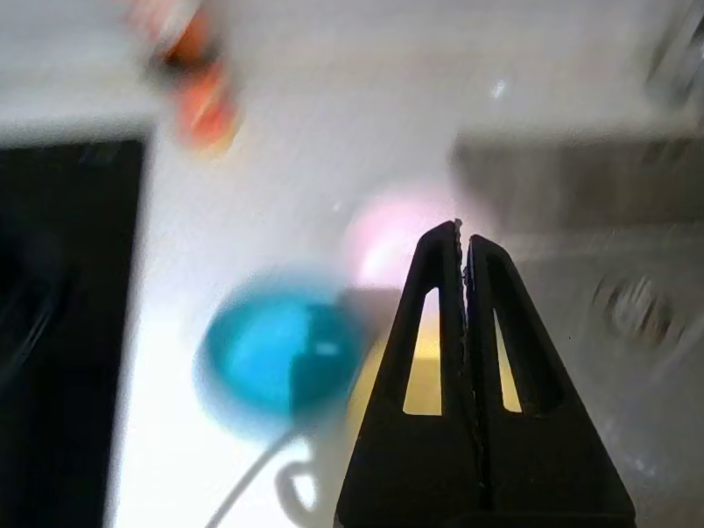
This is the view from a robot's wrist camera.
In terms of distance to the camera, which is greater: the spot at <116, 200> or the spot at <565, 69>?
the spot at <565, 69>
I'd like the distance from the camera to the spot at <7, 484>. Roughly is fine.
409 millimetres
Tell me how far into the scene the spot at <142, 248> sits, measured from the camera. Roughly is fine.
499 millimetres
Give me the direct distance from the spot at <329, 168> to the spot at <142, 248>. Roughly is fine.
180 millimetres
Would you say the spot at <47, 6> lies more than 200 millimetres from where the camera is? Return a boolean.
true
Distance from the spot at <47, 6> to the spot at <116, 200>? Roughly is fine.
180 millimetres
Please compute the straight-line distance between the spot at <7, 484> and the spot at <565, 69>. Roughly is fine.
632 millimetres
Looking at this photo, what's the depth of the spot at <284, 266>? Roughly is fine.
490 millimetres
